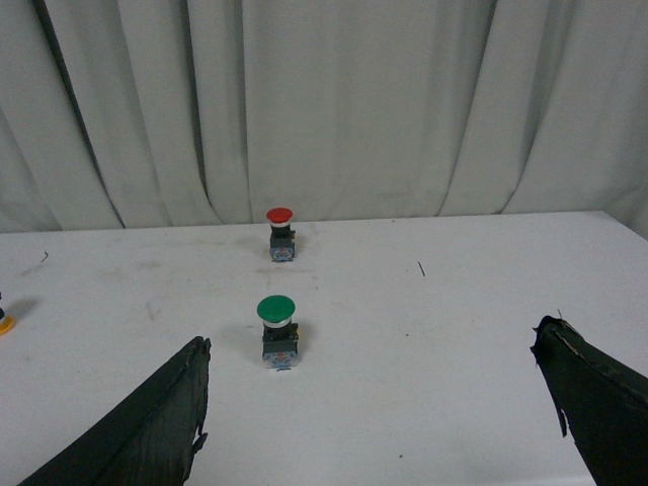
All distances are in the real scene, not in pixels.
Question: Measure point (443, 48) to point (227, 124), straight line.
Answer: 13.0 inches

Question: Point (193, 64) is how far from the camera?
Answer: 21.9 inches

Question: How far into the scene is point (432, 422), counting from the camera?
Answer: 14.9 inches

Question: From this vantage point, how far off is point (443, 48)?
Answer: 22.2 inches

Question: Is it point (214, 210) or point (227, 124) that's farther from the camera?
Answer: point (214, 210)

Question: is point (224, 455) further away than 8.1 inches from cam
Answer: yes

